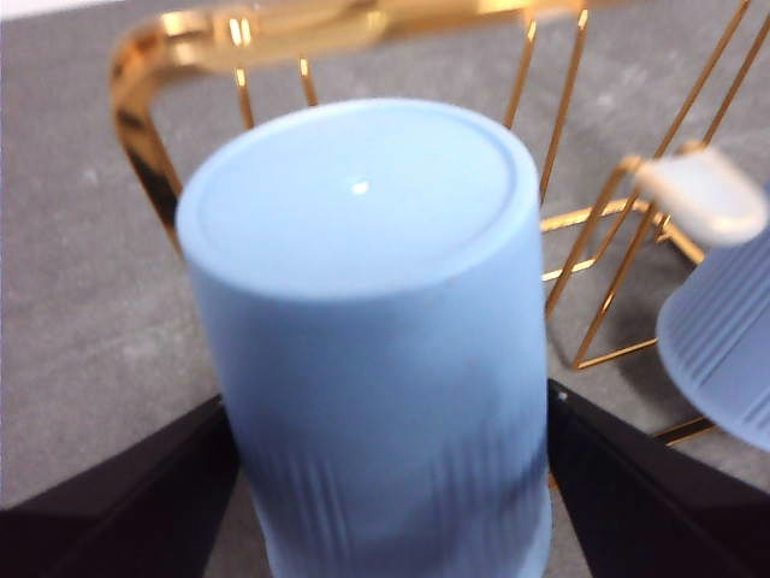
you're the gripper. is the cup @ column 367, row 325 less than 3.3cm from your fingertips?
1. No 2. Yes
1. No
